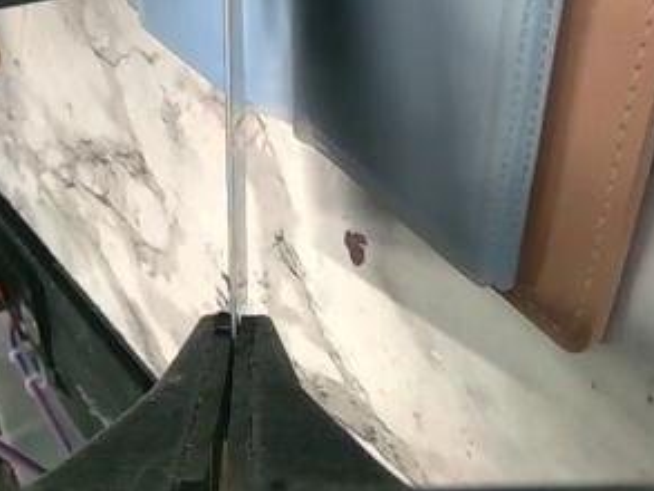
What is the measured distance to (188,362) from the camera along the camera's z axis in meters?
0.12

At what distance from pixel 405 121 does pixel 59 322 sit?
403 mm

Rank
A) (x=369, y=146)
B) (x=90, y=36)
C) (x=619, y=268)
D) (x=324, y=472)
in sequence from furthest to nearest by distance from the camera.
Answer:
(x=90, y=36) → (x=369, y=146) → (x=619, y=268) → (x=324, y=472)

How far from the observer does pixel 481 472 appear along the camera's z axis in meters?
0.18

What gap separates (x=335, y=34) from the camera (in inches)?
5.92

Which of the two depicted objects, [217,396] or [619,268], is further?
[619,268]

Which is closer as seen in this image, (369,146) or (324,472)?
(324,472)

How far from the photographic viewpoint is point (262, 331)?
0.13 meters

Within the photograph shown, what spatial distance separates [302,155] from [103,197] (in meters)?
0.17

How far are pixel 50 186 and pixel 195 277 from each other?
0.505ft

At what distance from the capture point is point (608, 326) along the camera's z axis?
13.8 centimetres

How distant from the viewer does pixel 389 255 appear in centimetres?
18.3

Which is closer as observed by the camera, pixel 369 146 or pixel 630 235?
pixel 630 235

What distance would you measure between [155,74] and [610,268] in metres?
0.16

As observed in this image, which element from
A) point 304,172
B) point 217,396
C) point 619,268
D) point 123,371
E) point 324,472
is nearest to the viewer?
point 324,472

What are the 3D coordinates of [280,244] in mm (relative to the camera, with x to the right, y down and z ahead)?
(-12, 0, 223)

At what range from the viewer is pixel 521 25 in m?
0.11

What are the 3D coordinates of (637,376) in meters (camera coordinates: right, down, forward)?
(0.047, 0.020, 0.137)

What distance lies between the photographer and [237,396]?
0.344 feet

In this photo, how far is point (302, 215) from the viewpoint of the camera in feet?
0.68

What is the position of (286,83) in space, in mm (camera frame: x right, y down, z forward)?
(-8, -32, 172)

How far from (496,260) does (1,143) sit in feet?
1.28
